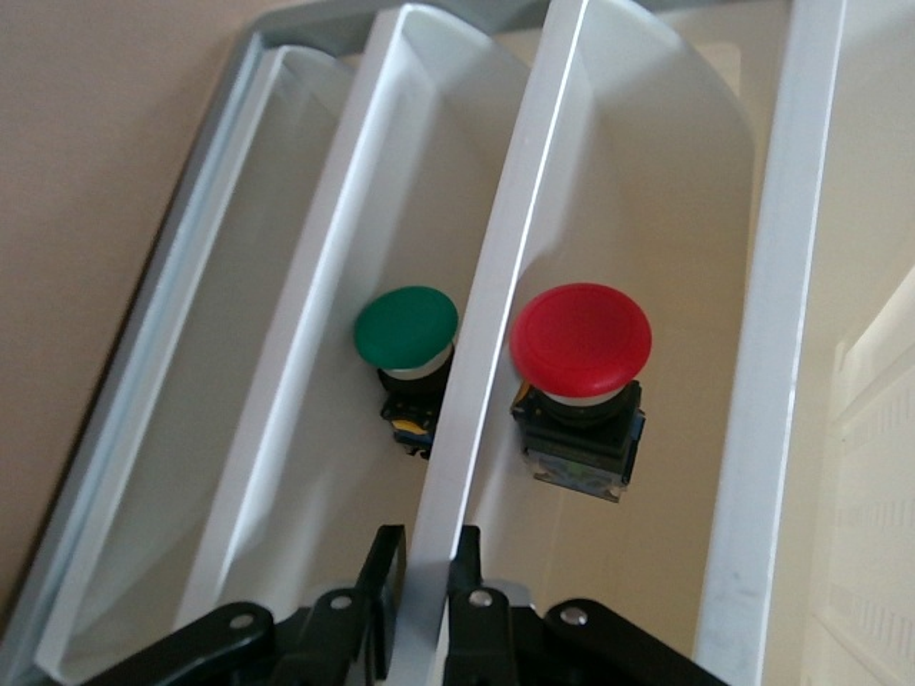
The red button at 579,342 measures 3.8 cm across.
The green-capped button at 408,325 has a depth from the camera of 21.0 cm.
